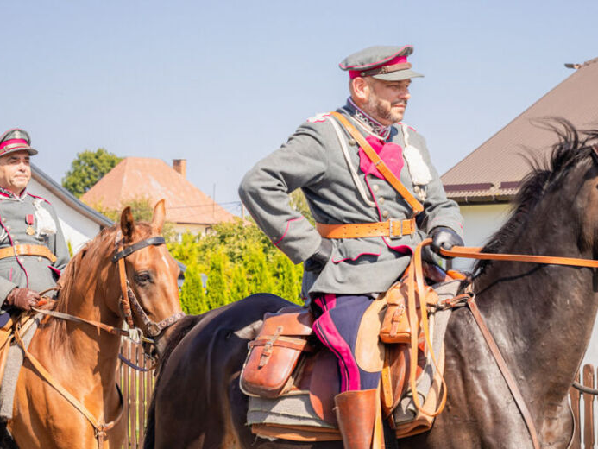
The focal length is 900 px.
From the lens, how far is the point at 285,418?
4.25m

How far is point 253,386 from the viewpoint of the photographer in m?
4.29

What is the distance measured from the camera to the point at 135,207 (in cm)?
6482

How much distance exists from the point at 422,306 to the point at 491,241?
48cm

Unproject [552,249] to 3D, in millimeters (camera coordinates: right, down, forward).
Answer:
(1108, 107, 3912)

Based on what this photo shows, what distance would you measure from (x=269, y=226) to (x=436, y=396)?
1.05 m

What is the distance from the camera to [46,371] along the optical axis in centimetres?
582

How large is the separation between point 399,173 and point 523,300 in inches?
33.8

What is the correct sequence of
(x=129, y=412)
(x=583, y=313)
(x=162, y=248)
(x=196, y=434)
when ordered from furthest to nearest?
1. (x=129, y=412)
2. (x=162, y=248)
3. (x=196, y=434)
4. (x=583, y=313)

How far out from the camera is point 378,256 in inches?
168

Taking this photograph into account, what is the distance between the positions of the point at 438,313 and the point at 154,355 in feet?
7.02

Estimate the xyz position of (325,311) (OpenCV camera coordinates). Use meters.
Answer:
(0.13, 0.41, 4.23)

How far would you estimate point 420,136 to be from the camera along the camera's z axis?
15.4 ft

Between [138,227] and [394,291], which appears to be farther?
[138,227]

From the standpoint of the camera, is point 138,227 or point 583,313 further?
point 138,227

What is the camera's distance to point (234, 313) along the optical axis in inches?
199

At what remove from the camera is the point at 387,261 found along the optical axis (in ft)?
14.0

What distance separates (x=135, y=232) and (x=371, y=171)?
2092 millimetres

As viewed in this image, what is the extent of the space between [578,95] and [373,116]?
508 inches

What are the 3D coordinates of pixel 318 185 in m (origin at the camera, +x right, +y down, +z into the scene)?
(0.10, -0.19, 4.35)

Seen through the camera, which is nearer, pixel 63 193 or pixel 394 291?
pixel 394 291

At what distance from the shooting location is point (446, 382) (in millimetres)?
3976

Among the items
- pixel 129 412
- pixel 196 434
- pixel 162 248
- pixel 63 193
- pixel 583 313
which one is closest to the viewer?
pixel 583 313
